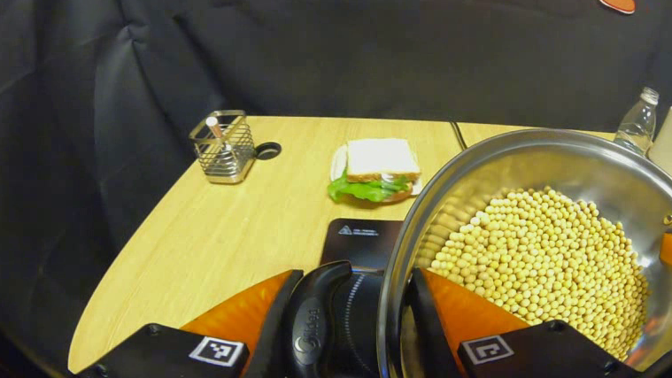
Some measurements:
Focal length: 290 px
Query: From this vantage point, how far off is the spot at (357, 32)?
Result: 46.3 centimeters
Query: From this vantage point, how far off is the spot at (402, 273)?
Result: 12.4 centimeters
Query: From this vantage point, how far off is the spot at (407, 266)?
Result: 12.7 centimeters
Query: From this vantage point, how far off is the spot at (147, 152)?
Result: 64.4 centimeters
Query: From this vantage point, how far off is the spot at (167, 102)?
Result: 67.7 centimeters
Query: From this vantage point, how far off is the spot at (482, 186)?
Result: 18.4 centimeters
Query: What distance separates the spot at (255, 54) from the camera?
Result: 53.9 centimeters
